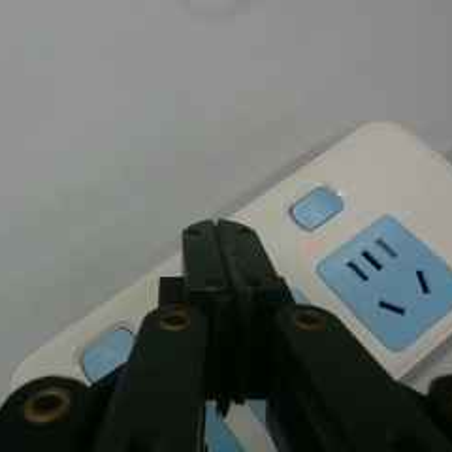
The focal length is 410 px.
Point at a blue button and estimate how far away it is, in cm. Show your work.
Position in the image: (317, 208)
Opposite edges: (307, 194), (324, 219)
Span in the image = √((324 - 307)² + (219 - 194)²) = 30 px
Actual span ≈ 1.1 cm
Distance = focal length · actual span / span in the image = 410 · 1.1 / 30 = 15.0 cm
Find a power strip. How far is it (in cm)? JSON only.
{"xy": [398, 245], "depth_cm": 13.5}
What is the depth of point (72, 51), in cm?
23.7
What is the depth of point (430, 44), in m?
0.22
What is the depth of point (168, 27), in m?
0.24
